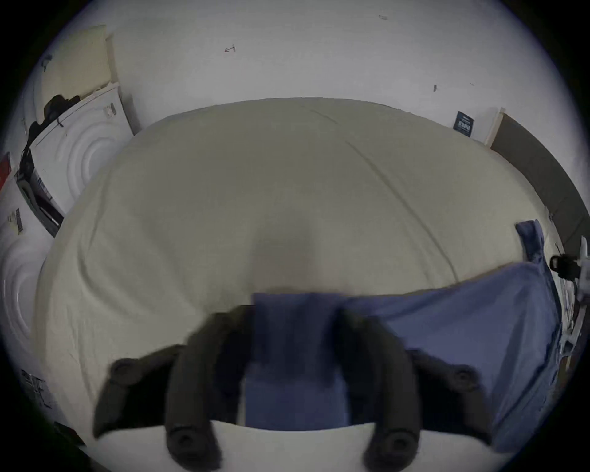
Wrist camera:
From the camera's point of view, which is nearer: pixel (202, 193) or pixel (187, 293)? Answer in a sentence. In the depth comparison of pixel (202, 193) and pixel (187, 293), the closer one is pixel (187, 293).
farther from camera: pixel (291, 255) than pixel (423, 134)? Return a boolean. false
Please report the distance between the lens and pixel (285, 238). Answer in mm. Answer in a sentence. The camera sees pixel (285, 238) at a depth of 149 mm.
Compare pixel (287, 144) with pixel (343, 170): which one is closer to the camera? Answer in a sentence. Comparing how far pixel (287, 144) and pixel (343, 170) are from the camera, the nearer is pixel (343, 170).
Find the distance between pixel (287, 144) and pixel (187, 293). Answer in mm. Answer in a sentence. As the crow flies, pixel (287, 144) to pixel (187, 293) is 245 mm.
